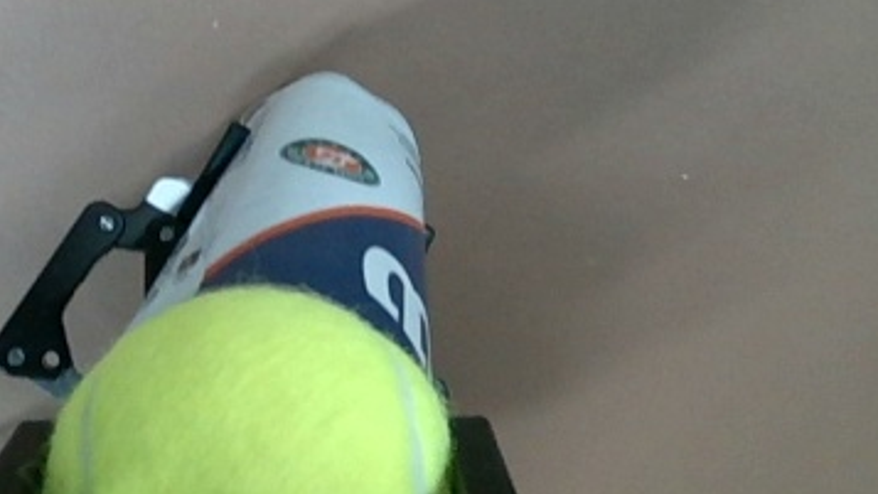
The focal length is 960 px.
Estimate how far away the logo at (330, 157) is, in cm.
28.5
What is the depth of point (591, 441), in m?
0.44
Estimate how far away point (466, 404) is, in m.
0.43
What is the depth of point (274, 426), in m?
0.12
